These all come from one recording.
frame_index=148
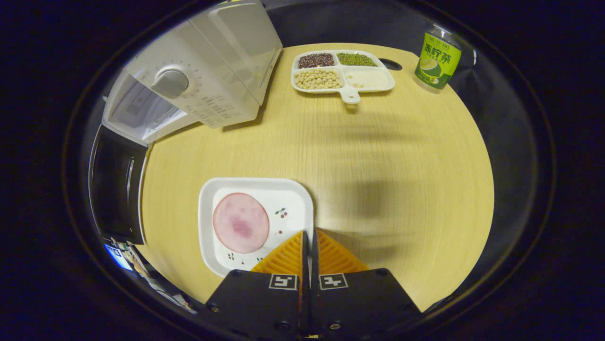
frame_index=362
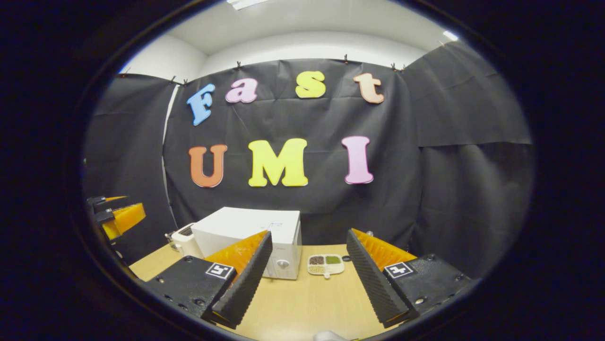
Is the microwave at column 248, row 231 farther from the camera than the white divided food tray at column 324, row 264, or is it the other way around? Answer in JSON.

{"estimate": "white divided food tray"}

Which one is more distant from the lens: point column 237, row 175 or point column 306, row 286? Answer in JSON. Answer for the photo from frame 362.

{"estimate": "point column 237, row 175"}

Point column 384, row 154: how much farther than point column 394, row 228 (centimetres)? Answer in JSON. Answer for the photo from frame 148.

{"estimate_cm": 2.1}

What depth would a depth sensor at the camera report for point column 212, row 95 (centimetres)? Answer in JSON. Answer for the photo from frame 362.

{"estimate_cm": 75.9}

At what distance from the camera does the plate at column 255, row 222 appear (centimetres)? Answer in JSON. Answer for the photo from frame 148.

{"estimate_cm": 15.3}

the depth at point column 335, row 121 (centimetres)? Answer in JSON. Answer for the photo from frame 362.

{"estimate_cm": 84.1}

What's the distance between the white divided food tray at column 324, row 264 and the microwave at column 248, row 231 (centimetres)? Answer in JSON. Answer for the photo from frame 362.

{"estimate_cm": 38.3}

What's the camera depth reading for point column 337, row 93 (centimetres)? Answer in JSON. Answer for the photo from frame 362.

{"estimate_cm": 81.9}

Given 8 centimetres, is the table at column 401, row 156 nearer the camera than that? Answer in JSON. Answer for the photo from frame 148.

{"estimate": false}

